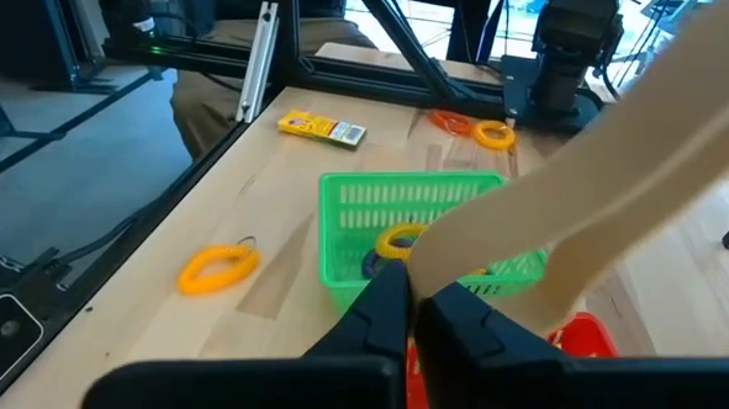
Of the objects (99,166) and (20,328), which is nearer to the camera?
(20,328)

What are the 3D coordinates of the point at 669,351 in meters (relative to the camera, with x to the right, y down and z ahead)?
(0.219, 0.106, 0.278)

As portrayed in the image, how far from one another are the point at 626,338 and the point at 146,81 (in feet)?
8.84

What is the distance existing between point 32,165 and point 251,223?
1.91 meters

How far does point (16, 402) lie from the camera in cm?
23.6

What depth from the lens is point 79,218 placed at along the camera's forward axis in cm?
149.3

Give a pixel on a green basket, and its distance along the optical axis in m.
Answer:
(408, 214), 0.347 m

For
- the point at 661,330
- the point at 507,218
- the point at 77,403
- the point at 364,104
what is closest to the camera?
the point at 507,218

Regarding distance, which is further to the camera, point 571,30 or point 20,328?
point 571,30

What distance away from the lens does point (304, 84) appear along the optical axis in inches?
21.78

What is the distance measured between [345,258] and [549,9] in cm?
35.4

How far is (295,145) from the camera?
1.479ft

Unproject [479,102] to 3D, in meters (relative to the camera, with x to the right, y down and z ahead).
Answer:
(0.149, -0.132, 0.514)

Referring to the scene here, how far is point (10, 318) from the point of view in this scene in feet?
0.77

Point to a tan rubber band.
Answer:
(616, 168)

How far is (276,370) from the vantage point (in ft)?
0.11

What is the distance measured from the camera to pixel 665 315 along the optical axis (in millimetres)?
301

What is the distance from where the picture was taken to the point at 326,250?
264 mm

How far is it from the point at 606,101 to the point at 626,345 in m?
0.36
